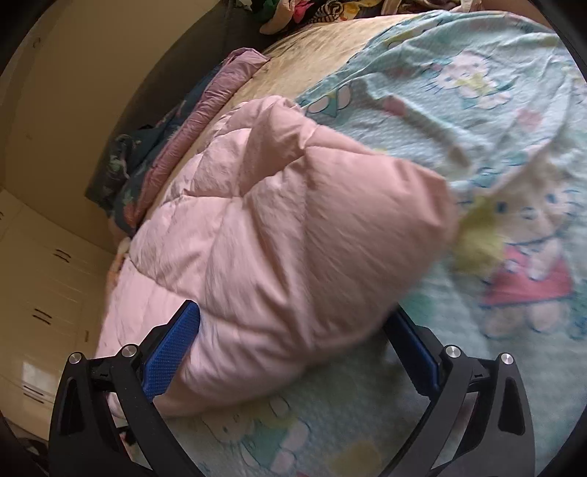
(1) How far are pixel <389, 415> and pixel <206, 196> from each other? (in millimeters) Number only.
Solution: 181
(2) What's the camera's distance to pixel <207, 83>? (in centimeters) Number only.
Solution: 82.7
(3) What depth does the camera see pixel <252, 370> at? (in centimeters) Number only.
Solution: 7.9
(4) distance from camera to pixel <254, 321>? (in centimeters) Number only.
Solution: 7.7
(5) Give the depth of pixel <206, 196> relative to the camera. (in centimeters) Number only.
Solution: 15.4
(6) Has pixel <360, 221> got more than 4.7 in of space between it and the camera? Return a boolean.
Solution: False
